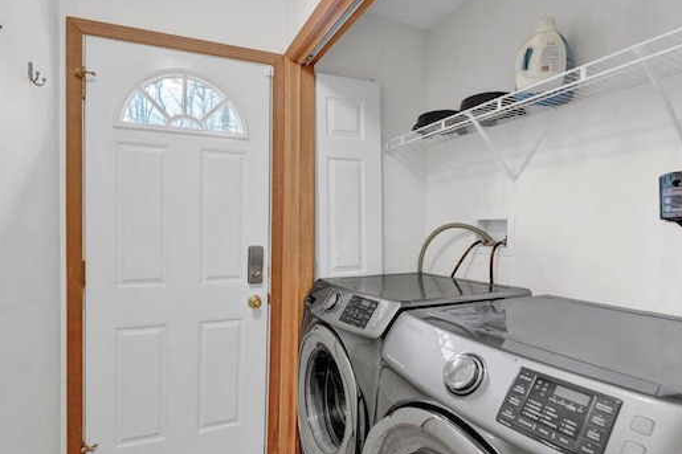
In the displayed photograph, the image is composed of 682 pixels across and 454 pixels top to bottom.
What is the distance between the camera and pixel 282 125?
1.92 metres

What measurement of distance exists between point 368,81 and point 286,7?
61 centimetres

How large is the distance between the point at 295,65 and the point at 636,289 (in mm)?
1744

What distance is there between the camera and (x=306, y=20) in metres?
1.63

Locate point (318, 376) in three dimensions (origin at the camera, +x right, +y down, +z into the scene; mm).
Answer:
(-112, 689, 1663)

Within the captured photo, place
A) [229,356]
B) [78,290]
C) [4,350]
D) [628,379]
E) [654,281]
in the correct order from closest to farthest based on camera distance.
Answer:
[628,379] → [4,350] → [654,281] → [78,290] → [229,356]

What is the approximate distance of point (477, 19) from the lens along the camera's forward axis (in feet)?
6.37

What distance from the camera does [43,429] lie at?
1.31 meters

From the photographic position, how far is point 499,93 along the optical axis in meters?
1.48

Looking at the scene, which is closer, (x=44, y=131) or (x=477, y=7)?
(x=44, y=131)

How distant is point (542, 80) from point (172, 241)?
171 centimetres

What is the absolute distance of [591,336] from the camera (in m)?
0.96

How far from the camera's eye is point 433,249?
218 cm

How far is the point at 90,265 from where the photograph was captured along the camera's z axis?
157 centimetres

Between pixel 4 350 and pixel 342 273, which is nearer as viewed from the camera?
pixel 4 350

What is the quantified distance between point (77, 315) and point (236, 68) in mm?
1423

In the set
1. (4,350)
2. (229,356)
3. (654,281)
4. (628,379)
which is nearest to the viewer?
(628,379)

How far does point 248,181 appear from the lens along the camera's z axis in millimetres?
1872

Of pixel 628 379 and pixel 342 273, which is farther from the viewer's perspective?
pixel 342 273

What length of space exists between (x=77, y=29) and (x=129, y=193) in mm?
771

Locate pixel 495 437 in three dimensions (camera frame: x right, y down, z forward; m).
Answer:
(0.30, 0.41, 0.74)

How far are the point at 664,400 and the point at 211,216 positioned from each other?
1703 millimetres

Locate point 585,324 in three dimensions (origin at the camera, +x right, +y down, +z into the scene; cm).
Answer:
(69, 28, 108)
